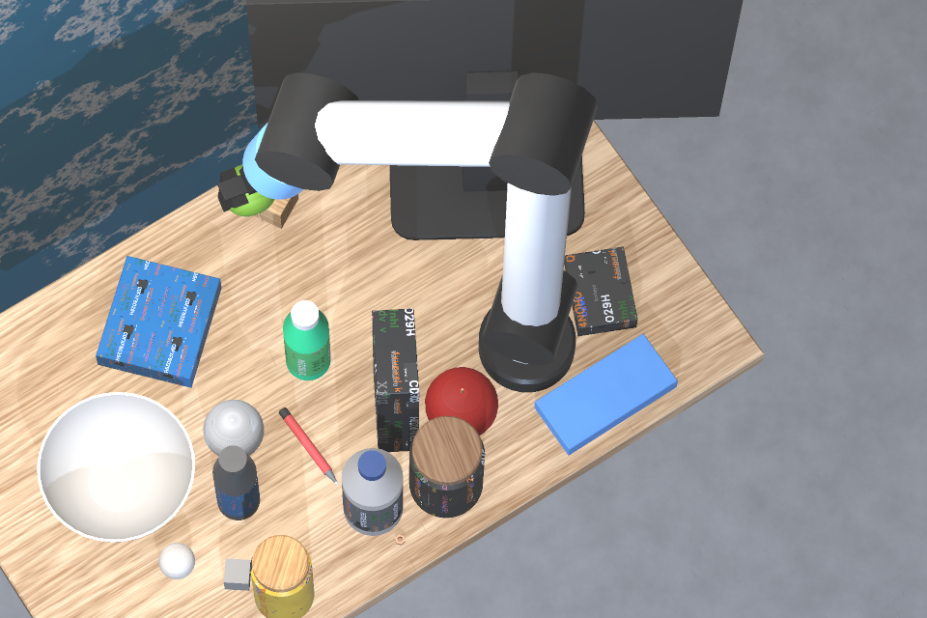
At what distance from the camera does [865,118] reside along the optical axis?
5041 mm

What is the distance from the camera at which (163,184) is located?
4.685m

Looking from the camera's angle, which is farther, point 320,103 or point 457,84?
point 457,84

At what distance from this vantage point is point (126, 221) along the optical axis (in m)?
4.715

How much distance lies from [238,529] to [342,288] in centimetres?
30.5

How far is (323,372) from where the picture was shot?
154.86 inches

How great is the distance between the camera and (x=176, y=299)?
12.910ft

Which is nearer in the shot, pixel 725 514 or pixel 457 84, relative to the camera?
pixel 457 84

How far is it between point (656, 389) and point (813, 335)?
1.044 m

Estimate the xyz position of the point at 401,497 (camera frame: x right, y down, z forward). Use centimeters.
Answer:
(-6.7, 20.4, 381.6)

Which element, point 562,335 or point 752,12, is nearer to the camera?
point 562,335

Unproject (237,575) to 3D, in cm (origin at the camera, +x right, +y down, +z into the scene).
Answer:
(-24.5, 28.9, 382.8)

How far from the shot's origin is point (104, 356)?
12.827ft

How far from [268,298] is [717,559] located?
1067 mm

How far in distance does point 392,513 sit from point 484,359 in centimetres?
21.5

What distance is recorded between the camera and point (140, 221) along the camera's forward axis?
186.79 inches

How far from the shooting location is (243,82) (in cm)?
455.5
